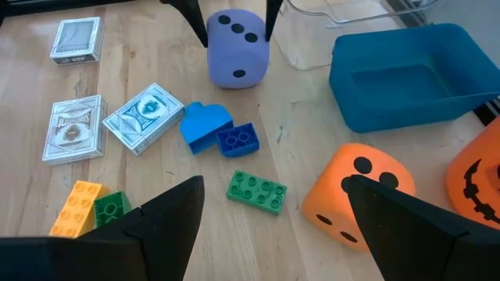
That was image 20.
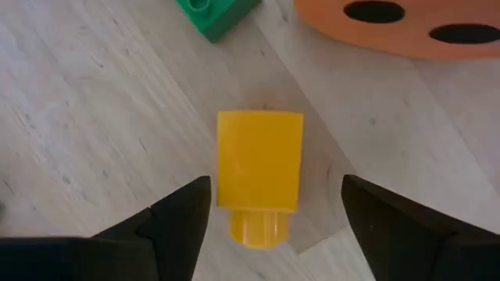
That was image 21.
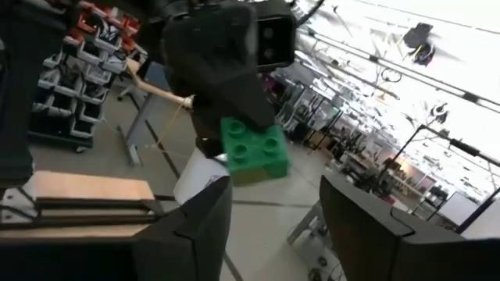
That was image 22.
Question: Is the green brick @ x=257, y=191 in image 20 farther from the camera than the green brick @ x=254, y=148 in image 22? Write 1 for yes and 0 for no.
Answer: 1

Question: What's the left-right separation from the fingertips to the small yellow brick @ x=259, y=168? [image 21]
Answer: Left 0.007 m

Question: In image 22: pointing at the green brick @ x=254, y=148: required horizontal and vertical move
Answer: Left 0.009 m and up 0.008 m

